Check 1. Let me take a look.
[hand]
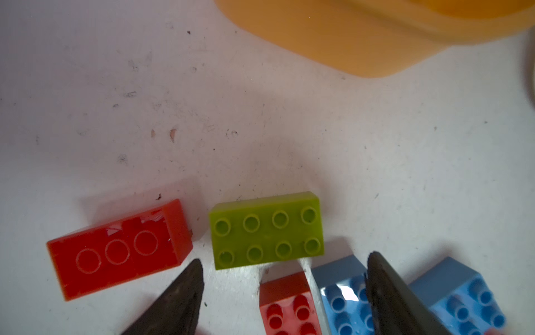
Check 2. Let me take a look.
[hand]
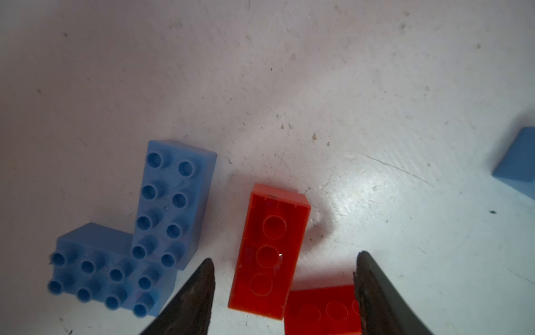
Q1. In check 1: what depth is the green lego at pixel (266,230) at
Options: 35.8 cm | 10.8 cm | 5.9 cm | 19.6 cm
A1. 10.8 cm

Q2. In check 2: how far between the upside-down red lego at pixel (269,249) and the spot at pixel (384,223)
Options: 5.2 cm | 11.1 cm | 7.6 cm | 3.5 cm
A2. 7.6 cm

